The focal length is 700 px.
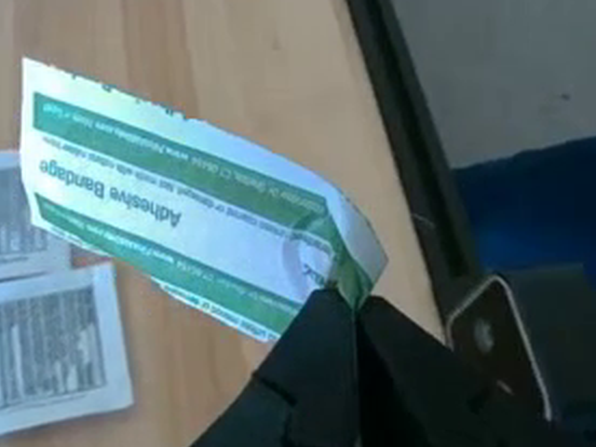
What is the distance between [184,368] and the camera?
0.22m

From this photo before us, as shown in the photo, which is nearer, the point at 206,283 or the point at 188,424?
the point at 206,283

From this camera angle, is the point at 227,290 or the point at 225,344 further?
the point at 225,344

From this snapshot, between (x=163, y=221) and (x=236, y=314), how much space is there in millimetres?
20

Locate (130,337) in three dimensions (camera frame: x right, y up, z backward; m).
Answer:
(-0.054, -0.036, -0.224)

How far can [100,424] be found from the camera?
21.1cm

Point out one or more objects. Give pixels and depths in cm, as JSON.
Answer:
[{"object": "bandage strip", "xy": [324, 266], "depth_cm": 10.7}]

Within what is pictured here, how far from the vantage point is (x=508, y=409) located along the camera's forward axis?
71 mm

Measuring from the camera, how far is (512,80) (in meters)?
1.34

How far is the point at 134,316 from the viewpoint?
22.8 cm

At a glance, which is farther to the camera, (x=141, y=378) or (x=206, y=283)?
(x=141, y=378)

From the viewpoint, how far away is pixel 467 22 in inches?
55.06

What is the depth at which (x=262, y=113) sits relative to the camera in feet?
0.89

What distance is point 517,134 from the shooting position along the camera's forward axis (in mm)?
1280

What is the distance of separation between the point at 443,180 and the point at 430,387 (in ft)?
0.64

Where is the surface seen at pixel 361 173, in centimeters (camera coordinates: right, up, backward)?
(2.4, 1.9, -26.3)

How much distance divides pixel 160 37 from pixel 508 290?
0.18m

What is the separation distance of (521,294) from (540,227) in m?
0.30
